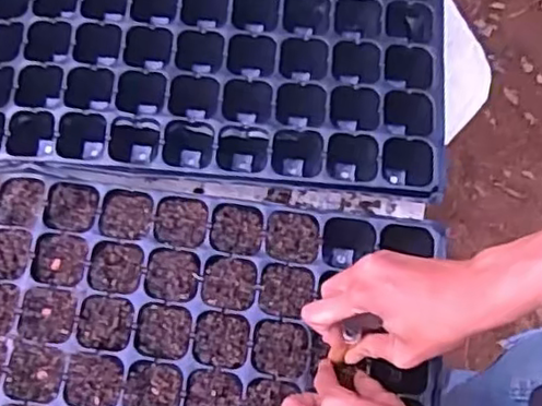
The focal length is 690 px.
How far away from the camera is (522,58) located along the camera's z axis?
1833mm

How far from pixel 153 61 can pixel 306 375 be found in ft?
1.174

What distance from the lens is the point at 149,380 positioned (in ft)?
1.936

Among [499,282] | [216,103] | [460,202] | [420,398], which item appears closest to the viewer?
[499,282]

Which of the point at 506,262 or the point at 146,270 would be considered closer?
the point at 506,262

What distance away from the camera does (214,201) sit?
2.127 feet

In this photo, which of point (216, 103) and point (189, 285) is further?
point (216, 103)

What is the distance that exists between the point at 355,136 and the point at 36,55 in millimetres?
331

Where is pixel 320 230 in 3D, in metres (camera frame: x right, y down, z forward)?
(0.045, 0.026, 0.643)

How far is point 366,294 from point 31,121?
1.240ft

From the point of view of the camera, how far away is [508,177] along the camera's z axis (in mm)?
1696

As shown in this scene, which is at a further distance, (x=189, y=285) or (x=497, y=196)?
(x=497, y=196)

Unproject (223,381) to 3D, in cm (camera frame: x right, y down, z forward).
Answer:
(-4.1, 15.5, 59.1)

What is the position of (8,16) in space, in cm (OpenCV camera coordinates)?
(-27.6, -19.6, 71.7)

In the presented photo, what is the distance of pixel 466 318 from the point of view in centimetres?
47.8

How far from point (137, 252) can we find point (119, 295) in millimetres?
42

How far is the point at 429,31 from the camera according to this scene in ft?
2.420

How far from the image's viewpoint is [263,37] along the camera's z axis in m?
0.711

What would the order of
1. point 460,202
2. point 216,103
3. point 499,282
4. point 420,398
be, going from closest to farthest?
point 499,282
point 420,398
point 216,103
point 460,202

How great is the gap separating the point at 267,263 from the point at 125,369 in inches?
6.20

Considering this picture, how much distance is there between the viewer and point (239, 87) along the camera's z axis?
0.696 meters

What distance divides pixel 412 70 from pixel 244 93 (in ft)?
0.562

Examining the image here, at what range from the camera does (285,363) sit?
0.601 metres
